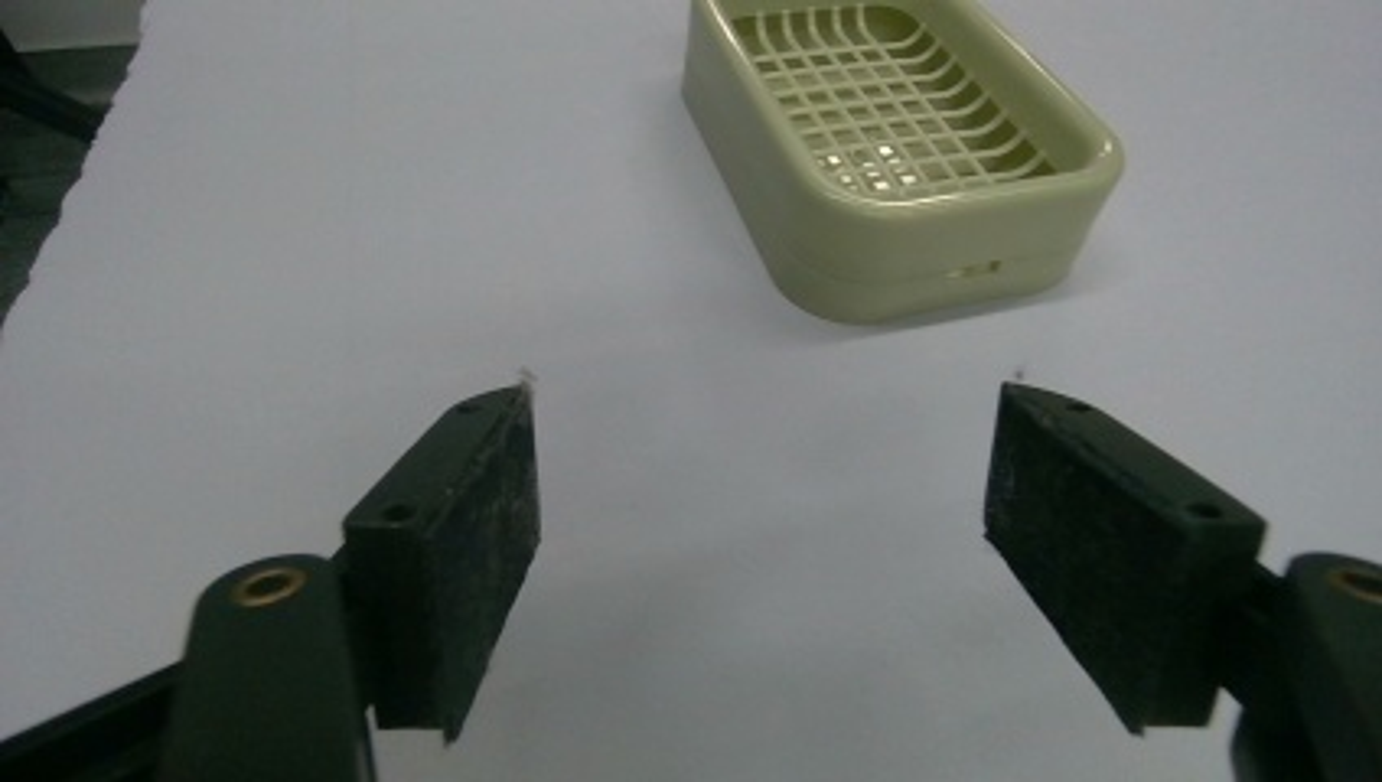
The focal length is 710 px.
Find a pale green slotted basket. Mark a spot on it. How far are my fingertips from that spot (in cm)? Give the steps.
Where the fingertips would meet: pixel (751, 438), depth ≈ 11.4 cm
Pale green slotted basket: pixel (917, 164), depth ≈ 18.5 cm
Forward = object depth - fingertip depth = 18.5 - 11.4 = 7.1 cm
Right of the fingertips ≈ 5.0 cm
Down from the fingertips ≈ -6.7 cm
Distance = √(forward² + right² + down²) = √(7.1² + 5.0² + (-6.7)²) = 11.0 cm
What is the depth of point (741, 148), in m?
0.184
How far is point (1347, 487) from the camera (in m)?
0.154
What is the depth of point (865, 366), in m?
0.165
